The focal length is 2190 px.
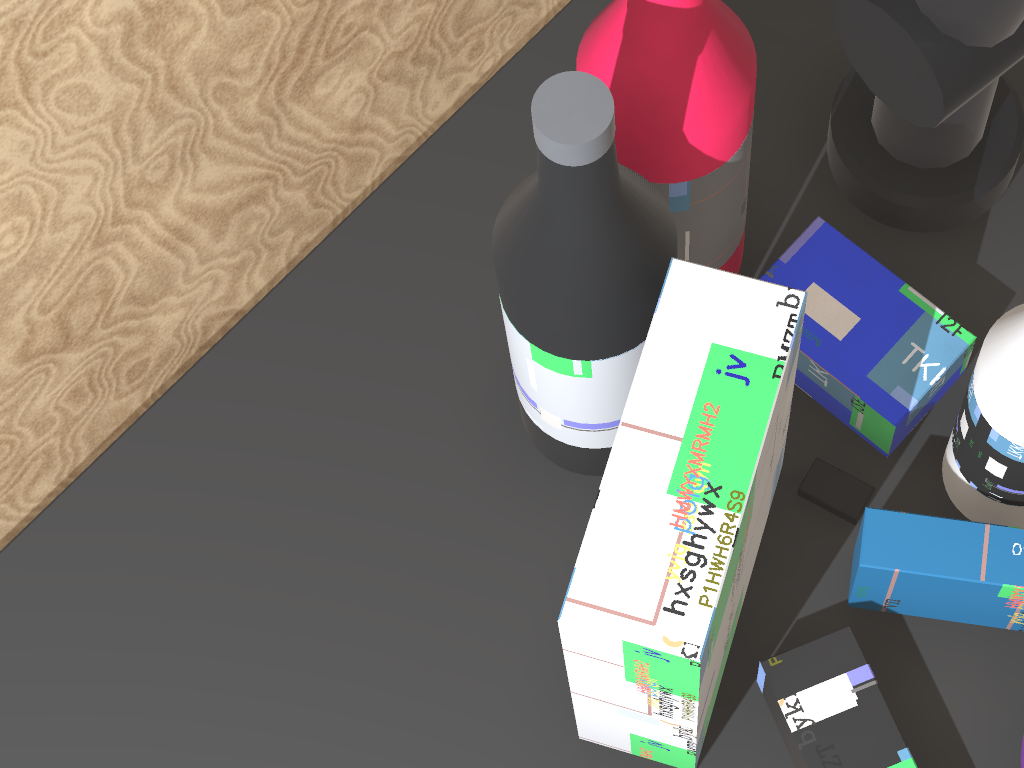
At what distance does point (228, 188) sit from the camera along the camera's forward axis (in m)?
1.315

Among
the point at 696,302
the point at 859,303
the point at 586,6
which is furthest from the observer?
the point at 586,6

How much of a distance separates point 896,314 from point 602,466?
155mm

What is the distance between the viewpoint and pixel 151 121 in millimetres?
1195

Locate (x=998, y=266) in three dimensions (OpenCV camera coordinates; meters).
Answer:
(0.240, -0.058, 1.081)

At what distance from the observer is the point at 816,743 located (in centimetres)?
96.3

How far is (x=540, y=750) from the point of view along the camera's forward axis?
100.9 centimetres

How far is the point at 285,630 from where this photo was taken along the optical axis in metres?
1.038

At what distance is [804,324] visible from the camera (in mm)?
1028

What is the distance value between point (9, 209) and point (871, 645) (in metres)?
0.495

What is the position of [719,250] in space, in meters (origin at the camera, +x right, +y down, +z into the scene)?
(0.097, -0.063, 1.027)

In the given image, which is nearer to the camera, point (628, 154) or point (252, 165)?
point (628, 154)

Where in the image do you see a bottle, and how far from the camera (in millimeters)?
(578, 274), 862 millimeters

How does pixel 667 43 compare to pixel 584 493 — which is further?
pixel 584 493

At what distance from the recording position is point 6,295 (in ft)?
3.934

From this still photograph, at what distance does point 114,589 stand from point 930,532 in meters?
0.386

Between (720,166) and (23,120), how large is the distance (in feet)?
1.217

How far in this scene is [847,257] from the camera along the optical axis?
1.039m
